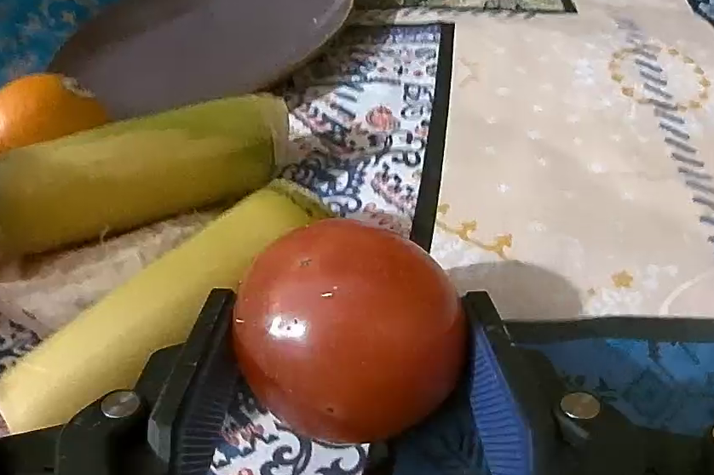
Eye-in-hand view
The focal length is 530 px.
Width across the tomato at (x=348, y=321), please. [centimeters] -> Best guess: 4.4cm.
